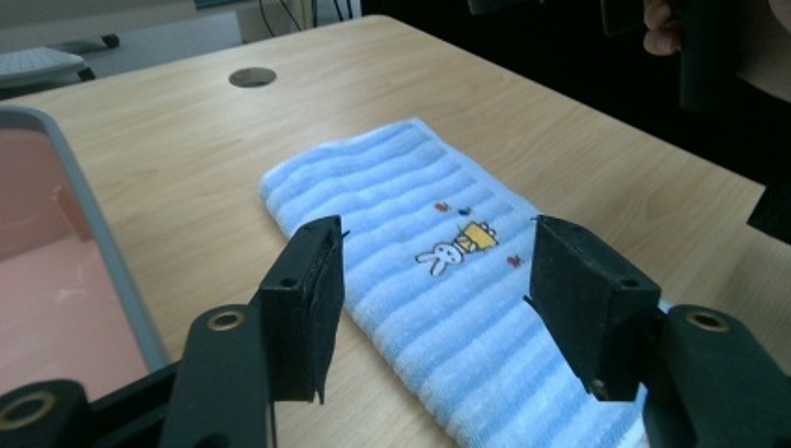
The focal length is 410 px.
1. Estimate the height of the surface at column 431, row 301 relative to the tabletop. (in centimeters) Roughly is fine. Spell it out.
two centimetres
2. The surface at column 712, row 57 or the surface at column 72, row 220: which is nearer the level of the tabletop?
the surface at column 72, row 220
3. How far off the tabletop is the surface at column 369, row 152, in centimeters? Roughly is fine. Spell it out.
two centimetres
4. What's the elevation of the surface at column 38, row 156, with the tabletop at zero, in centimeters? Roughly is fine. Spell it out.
seven centimetres
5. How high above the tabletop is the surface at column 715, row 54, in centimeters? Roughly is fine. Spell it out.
thirteen centimetres
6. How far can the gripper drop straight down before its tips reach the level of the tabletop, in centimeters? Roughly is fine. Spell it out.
twelve centimetres
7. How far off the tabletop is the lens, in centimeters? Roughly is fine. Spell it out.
twenty centimetres
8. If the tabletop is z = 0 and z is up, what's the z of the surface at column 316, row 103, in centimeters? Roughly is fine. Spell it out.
zero centimetres
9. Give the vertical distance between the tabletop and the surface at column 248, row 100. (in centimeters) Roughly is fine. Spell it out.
zero centimetres
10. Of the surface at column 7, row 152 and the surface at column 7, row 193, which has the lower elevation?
the surface at column 7, row 193
